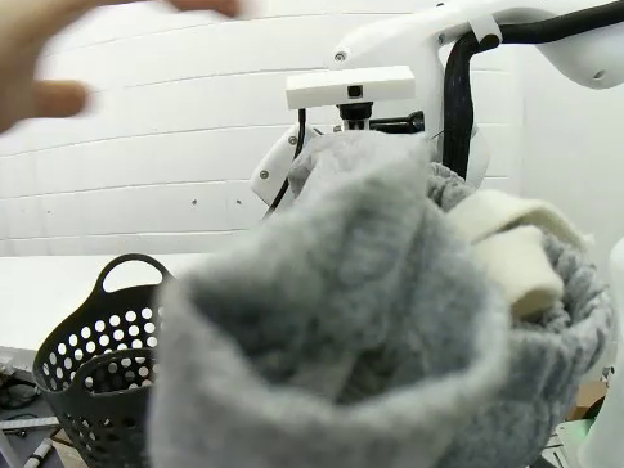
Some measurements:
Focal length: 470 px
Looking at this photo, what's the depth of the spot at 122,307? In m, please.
0.606
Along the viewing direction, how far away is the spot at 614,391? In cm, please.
56.5
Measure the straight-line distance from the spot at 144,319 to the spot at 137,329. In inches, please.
0.9
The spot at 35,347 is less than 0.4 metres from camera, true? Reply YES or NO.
NO
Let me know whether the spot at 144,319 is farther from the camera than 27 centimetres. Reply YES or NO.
YES
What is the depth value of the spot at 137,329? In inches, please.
24.8
